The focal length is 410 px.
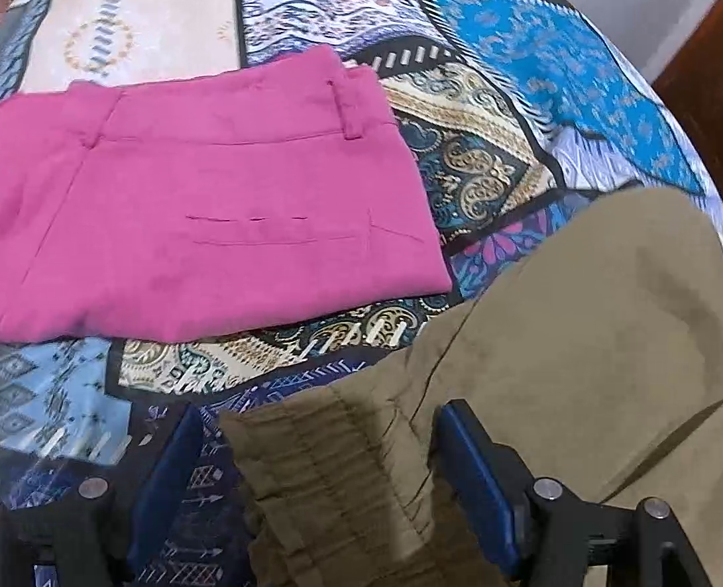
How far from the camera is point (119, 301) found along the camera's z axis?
0.16m

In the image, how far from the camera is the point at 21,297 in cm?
14.6

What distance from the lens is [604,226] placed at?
14.2 cm

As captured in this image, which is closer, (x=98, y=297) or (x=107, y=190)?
(x=98, y=297)

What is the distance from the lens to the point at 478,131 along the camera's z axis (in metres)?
0.21

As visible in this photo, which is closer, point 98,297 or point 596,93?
point 98,297

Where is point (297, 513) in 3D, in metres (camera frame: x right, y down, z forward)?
(-0.016, 0.058, 0.095)

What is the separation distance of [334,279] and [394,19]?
0.22 m

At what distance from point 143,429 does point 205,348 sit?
0.05 m

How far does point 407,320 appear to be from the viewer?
17.8 centimetres

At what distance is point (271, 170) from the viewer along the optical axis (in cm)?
20.1

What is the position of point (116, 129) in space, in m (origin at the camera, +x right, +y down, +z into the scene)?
(-0.139, -0.097, 0.191)

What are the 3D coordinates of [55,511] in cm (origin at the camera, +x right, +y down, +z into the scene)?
(-5.8, 4.3, 5.4)

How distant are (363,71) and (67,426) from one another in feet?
0.79

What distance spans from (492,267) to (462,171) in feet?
0.18

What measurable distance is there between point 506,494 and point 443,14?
1.228 feet

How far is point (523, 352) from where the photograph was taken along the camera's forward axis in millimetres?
120

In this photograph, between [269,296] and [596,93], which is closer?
[269,296]

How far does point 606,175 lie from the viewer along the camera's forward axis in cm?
18.3

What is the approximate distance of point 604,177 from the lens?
18.2cm

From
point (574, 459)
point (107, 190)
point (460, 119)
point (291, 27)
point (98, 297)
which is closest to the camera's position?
point (574, 459)

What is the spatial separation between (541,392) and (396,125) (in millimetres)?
160

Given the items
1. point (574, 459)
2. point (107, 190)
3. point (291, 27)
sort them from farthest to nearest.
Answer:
1. point (291, 27)
2. point (107, 190)
3. point (574, 459)
